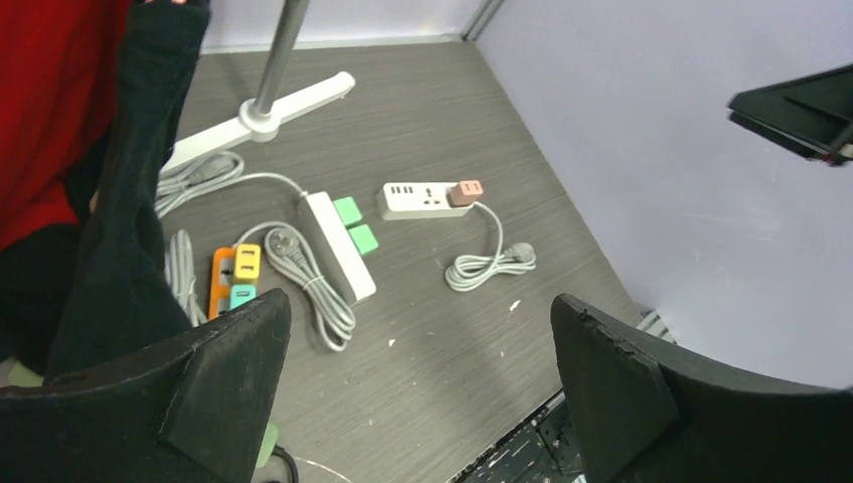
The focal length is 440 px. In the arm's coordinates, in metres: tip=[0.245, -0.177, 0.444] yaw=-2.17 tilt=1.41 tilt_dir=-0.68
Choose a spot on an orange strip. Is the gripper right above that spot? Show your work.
Orange strip: pixel (218, 278)
Spot straight below the gripper: (255, 430)
Gap right in the picture ~ -0.074 m
Gap up in the picture ~ 0.156 m
Picture right, in the arm's axes = (cos(yaw), sin(yaw)) = (cos(-2.17), sin(-2.17)) = (-0.564, -0.826)
Picture up, in the arm's axes = (-sin(yaw), cos(yaw)) = (0.826, -0.564)
Move = gap right * picture right + gap up * picture up = -0.074 * (-0.564, -0.826) + 0.156 * (0.826, -0.564) = (0.171, -0.027) m
New position = tip + move = (0.245, -0.177) + (0.171, -0.027) = (0.416, -0.204) m
Length of the move = sqrt(0.171**2 + (-0.027)**2) = 0.173 m
Lined up (within 0.02 m)? 0.173 >= 0.02, so no
